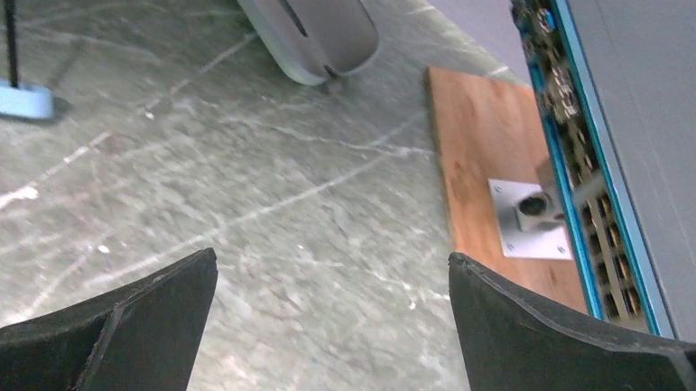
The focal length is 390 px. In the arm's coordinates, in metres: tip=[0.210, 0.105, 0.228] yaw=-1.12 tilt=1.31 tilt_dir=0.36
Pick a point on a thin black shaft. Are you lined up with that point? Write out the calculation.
Thin black shaft: at (12, 46)
Going straight down, the gripper lands at: (261, 331)
Gap right in the picture ~ -0.247 m
Gap up in the picture ~ 0.234 m
Picture right, in the arm's axes = (cos(yaw), sin(yaw)) = (cos(-1.12), sin(-1.12)) = (0.436, -0.900)
Picture up, in the arm's axes = (-sin(yaw), cos(yaw)) = (0.900, 0.436)
Move = gap right * picture right + gap up * picture up = -0.247 * (0.436, -0.900) + 0.234 * (0.900, 0.436) = (0.103, 0.324) m
New position = tip + move = (0.210, 0.105) + (0.103, 0.324) = (0.313, 0.429) m
Length of the move = sqrt(0.103**2 + 0.324**2) = 0.340 m
Lined up (within 0.02 m)? 0.340 >= 0.02, so no
